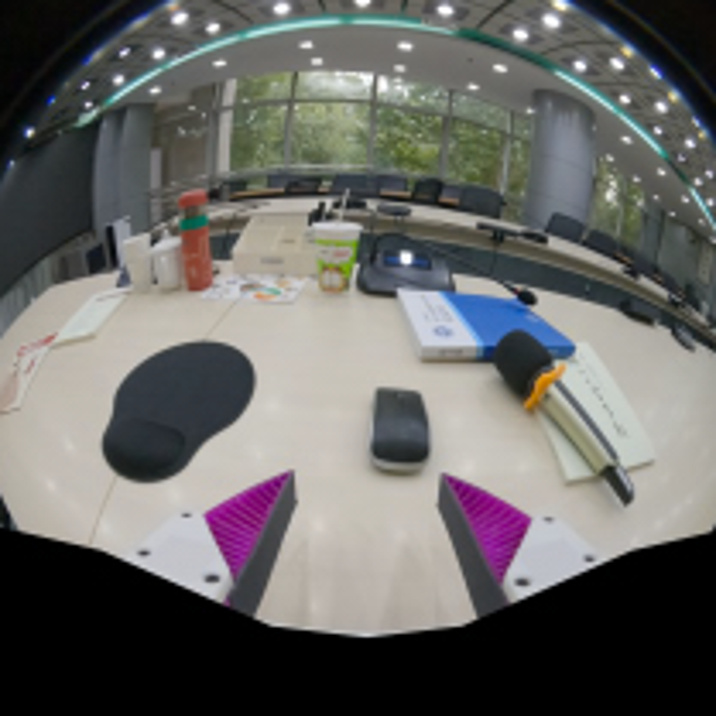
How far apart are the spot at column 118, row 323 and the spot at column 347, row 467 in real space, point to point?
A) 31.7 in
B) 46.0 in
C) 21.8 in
C
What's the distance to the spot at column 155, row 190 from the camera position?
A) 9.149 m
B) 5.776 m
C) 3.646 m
C
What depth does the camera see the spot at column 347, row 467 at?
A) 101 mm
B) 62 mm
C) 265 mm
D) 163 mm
C
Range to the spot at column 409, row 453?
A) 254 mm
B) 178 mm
A
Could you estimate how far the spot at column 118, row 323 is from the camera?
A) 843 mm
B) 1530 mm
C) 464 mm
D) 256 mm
C
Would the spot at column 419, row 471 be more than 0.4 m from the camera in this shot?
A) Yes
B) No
B
